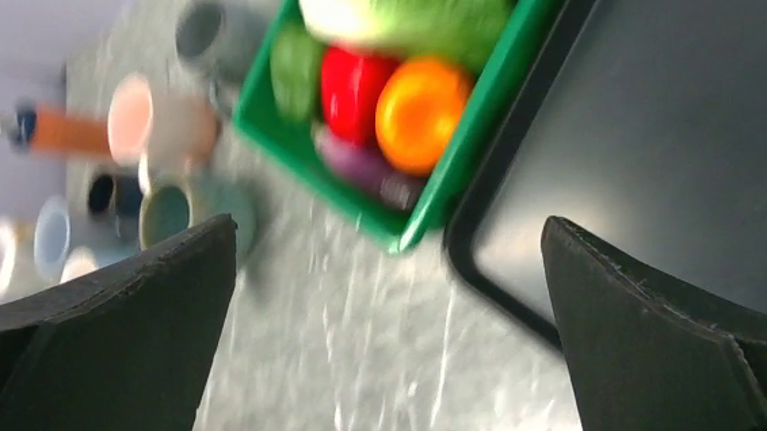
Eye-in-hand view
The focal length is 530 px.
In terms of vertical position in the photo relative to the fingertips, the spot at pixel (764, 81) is further up.
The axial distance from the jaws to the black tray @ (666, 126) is 17.1 cm.
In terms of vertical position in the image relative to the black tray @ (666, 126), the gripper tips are further down.
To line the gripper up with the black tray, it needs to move 18.0 cm right.
